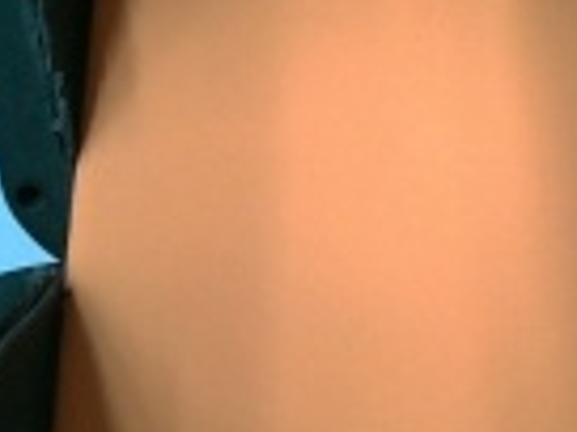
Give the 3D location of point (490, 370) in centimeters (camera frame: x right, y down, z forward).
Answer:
(1.8, 1.4, 8.2)

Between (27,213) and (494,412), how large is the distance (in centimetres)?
5.6

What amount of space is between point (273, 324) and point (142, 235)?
0.048ft

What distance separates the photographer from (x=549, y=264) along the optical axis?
3.30 inches

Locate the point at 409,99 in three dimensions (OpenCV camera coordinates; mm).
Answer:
(13, -12, 99)

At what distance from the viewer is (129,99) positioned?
0.102 m

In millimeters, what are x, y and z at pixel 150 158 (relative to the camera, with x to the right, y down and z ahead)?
(-14, -6, 99)

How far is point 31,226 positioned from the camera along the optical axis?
0.105 m

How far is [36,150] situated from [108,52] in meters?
0.013

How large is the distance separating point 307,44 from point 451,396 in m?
0.042

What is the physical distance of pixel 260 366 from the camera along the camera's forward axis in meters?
0.083

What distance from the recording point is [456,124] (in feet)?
0.311

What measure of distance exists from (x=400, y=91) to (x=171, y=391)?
4.0cm

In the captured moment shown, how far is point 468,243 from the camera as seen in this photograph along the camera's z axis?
85 millimetres

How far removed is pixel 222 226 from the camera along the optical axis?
86mm

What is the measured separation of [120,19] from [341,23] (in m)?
0.025

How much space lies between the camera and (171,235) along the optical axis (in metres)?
0.086

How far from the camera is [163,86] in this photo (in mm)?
102
